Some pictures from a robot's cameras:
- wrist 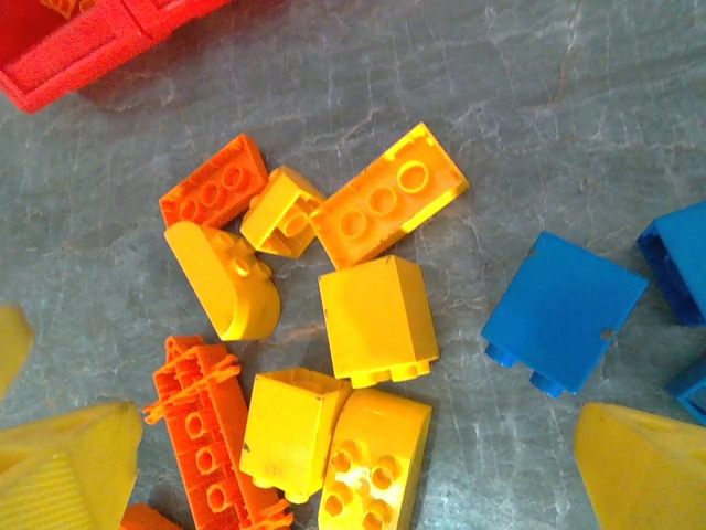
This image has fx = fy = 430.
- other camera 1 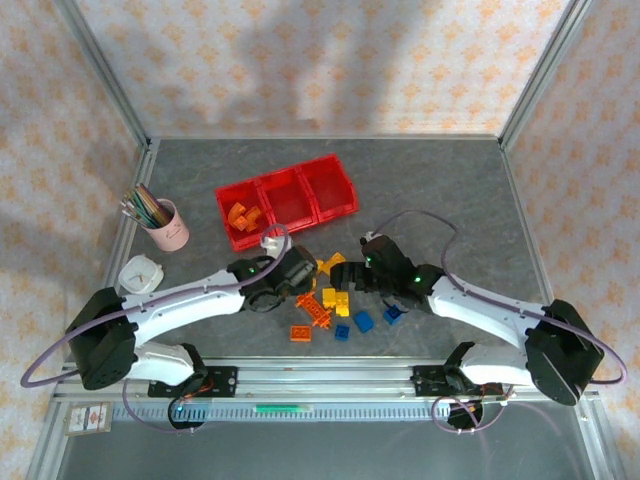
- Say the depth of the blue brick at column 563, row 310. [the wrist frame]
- Somewhere near 12.7 centimeters.
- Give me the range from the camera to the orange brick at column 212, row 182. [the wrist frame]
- Roughly 22.1 centimeters from the viewpoint.
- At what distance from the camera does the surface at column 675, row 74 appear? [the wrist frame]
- 14.9 centimeters or so.
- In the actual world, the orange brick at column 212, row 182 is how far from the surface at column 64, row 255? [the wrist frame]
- About 14.7 centimeters, straight-line.
